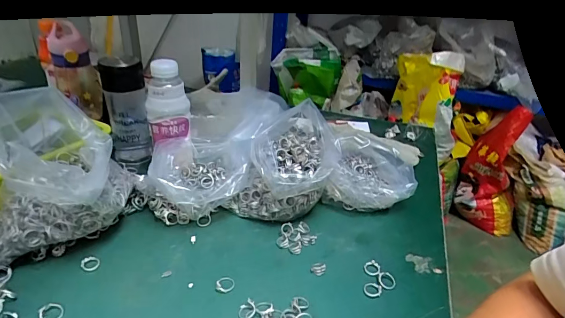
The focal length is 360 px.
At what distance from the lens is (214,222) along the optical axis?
21.22 inches

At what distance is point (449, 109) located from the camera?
1.561 metres

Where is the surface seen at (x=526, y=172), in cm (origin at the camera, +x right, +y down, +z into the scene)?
(107.7, 6.0, 160.0)

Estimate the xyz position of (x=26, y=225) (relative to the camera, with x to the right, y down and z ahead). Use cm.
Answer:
(-30.2, 7.9, 42.9)

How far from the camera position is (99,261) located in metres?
0.455

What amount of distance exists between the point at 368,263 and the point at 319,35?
170.0 cm

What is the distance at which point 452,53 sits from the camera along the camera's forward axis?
1.505 m

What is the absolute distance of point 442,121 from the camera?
61.47 inches

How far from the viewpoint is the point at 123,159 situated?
2.164ft

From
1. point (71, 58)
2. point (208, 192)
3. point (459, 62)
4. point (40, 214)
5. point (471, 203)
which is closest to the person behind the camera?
point (40, 214)

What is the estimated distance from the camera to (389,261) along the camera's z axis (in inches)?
19.07

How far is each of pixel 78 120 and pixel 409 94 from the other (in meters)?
1.432

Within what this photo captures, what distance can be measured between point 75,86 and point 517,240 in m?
1.836

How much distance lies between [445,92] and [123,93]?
1.349m

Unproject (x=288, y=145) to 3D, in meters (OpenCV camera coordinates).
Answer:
(0.008, -0.020, 0.538)

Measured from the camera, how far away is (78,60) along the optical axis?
69.8cm

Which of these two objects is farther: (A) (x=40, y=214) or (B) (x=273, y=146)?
(B) (x=273, y=146)

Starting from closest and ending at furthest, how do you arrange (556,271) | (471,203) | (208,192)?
(556,271) → (208,192) → (471,203)

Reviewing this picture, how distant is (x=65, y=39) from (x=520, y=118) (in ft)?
5.218

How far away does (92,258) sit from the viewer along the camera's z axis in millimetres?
456

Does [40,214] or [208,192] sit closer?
[40,214]

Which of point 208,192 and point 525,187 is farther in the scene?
point 525,187

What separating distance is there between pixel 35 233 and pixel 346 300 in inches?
14.84
